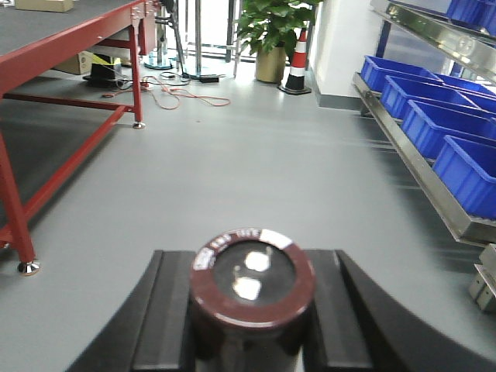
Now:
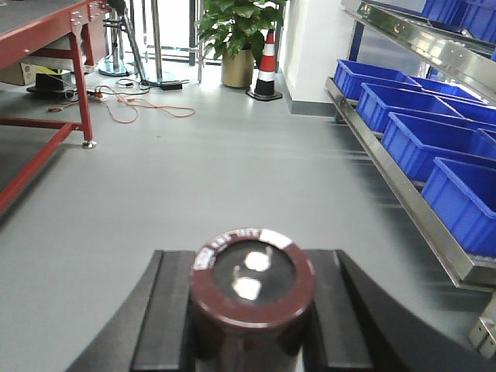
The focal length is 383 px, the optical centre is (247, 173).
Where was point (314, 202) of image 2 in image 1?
[337, 181]
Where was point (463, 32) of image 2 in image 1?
[482, 30]
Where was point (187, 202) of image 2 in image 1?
[224, 175]
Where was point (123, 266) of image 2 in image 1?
[170, 220]
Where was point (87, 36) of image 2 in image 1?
[142, 29]
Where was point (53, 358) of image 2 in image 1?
[115, 282]
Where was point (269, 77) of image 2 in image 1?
[300, 73]
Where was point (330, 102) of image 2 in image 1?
[357, 96]
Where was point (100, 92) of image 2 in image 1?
[147, 82]
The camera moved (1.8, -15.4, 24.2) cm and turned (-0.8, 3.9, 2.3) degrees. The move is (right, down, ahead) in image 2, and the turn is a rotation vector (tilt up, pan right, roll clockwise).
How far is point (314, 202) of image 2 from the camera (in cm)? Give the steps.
Same point in image 1: (337, 181)
Lens distortion: small
Without the rotation = (337, 181) rotated by (0.8, -3.9, -2.3) degrees = (310, 173)
Shift in y = 173 - 202 = -29 px
Pixels from centre = 173 - 173 = 0 px
Depth = (focal length * move down - pixels from centre * move ahead) / shift = (383 * (-15.4) - 0 * 24.2) / (-29) = (-5898.2 - 0) / (-29) = -5898.2 / (-29) = 203.4 cm
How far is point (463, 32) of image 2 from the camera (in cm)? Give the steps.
Same point in image 1: (482, 30)
Lens distortion: small
Without the rotation = (482, 30) rotated by (0.8, -3.9, -2.3) degrees = (443, 21)
Shift in x = 443 - 463 = -20 px
Pixels from centre = 443 - 247 = 196 px
Depth = (focal length * move right - pixels from centre * move ahead) / shift = (383 * 1.8 - 196 * 24.2) / (-20) = (689.4 - 4743.2) / (-20) = -4053.8 / (-20) = 202.7 cm
